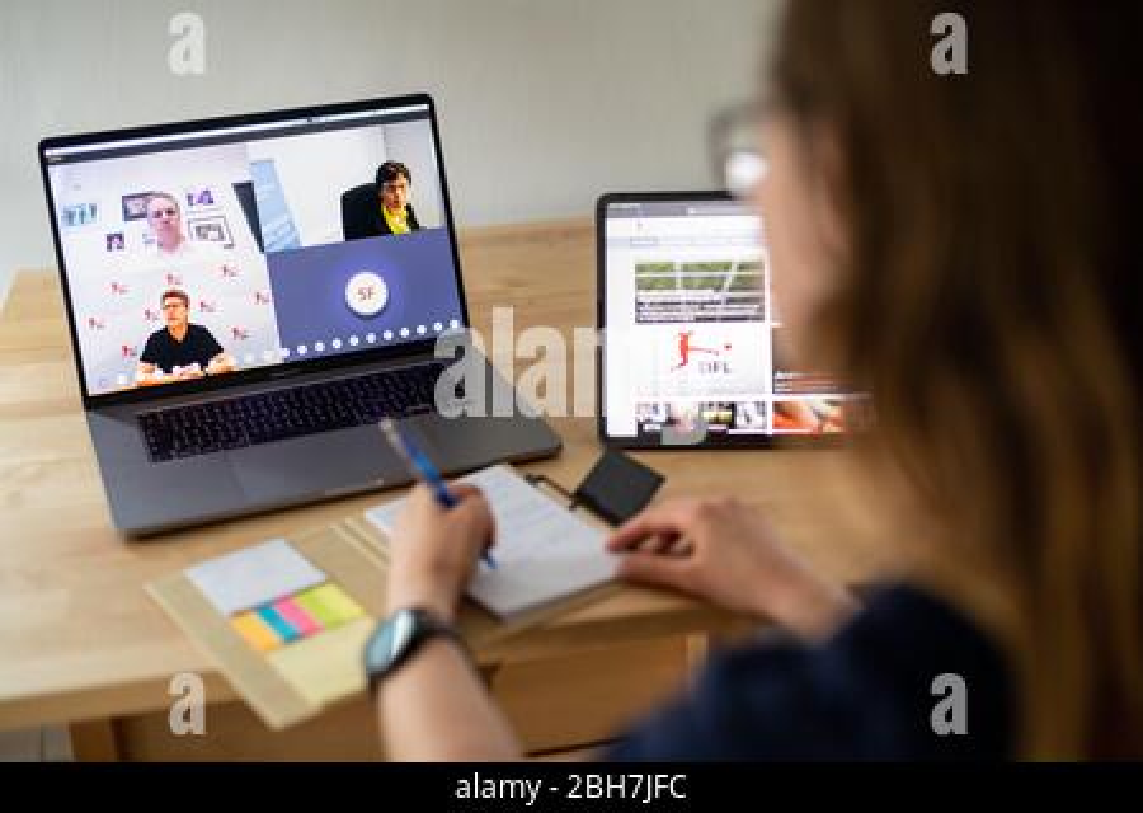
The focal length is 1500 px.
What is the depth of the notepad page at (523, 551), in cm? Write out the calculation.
Edge pixels: (364, 515), (617, 570)
Physical size ~ 22.0 cm
Apparent size = sqrt((617 - 364)**2 + (570 - 515)**2) = 259 px
Depth = focal length * physical size / apparent size = 1500 * 22.0 / 259 = 127.4 cm
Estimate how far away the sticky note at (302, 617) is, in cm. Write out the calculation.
Edge pixels: (280, 600), (316, 633)
Physical size ~ 3.9 cm
Apparent size = sqrt((316 - 280)**2 + (633 - 600)**2) = 49 px
Depth = focal length * physical size / apparent size = 1500 * 3.9 / 49 = 119.4 cm
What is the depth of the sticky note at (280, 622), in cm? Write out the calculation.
Edge pixels: (261, 607), (295, 640)
Physical size ~ 3.7 cm
Apparent size = sqrt((295 - 261)**2 + (640 - 607)**2) = 47 px
Depth = focal length * physical size / apparent size = 1500 * 3.7 / 47 = 118.1 cm
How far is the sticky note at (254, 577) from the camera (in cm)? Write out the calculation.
Edge pixels: (184, 572), (325, 580)
Physical size ~ 11.7 cm
Apparent size = sqrt((325 - 184)**2 + (580 - 572)**2) = 141 px
Depth = focal length * physical size / apparent size = 1500 * 11.7 / 141 = 124.5 cm
